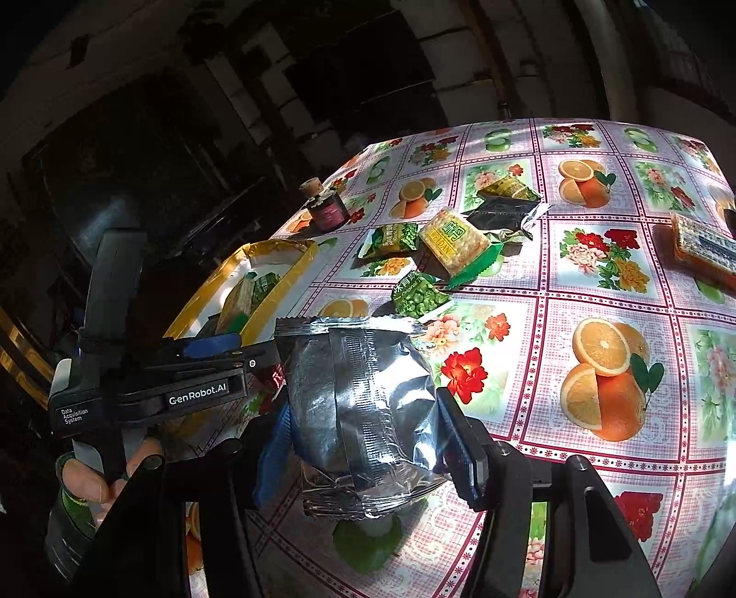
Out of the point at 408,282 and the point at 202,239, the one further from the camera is the point at 202,239.
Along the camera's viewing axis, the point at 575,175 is 9.3 in out.
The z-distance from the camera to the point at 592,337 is 5.9 in.
